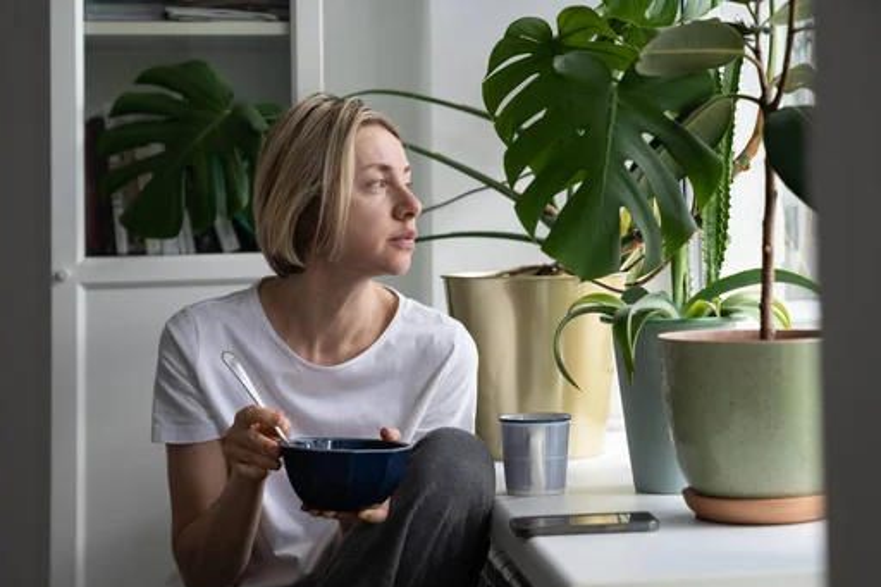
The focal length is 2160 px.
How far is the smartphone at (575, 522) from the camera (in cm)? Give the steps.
Edge pixels: (510, 527), (658, 521)
Real size across the view ≈ 15.6 cm
Size in the image = √((658 − 510)² + (527 − 521)²) = 148 px
Distance = focal length × real size / size in the image = 2160 × 15.6 / 148 = 227.7 cm
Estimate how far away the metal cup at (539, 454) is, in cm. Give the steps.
Edge pixels: (534, 412), (534, 495)
Real size across the view ≈ 9.4 cm
Size in the image = 495 − 412 = 83 px
Distance = focal length × real size / size in the image = 2160 × 9.4 / 83 = 244.6 cm
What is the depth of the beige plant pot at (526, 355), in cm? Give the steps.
Edge pixels: (499, 272), (499, 460)
Real size across the view ≈ 24.3 cm
Size in the image = 460 − 272 = 188 px
Distance = focal length × real size / size in the image = 2160 × 24.3 / 188 = 279.2 cm
